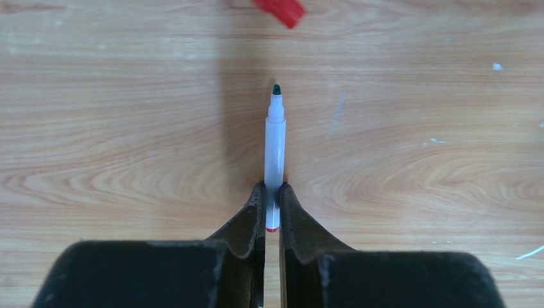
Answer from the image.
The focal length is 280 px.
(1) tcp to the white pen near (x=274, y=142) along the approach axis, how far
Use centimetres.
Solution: 0.6 centimetres
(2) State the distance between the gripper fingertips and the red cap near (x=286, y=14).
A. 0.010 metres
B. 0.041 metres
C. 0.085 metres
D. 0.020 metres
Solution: C
